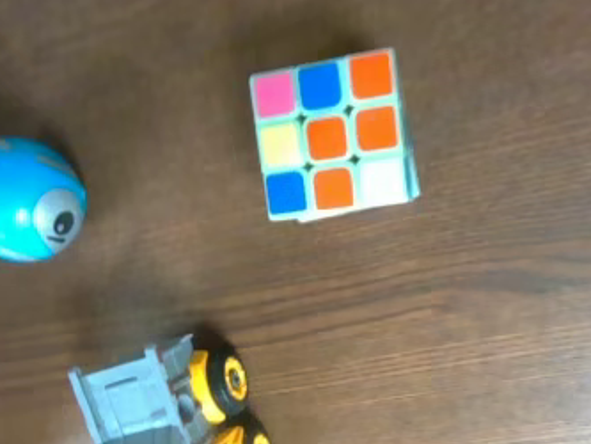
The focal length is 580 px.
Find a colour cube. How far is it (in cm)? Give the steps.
Position in the image: (330, 134)
Edges: (318, 62), (345, 211)
Size in pixels = √((345 − 318)² + (211 − 62)²) = 151 px
Physical size ≈ 5.6 cm
Distance from the camera = focal length × physical size / size in pixels = 580 × 5.6 / 151 = 21.5 cm
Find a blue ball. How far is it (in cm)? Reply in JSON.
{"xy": [16, 187], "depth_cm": 25.9}
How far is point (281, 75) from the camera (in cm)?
21.8
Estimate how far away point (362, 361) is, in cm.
29.1
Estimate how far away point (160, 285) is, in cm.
30.9
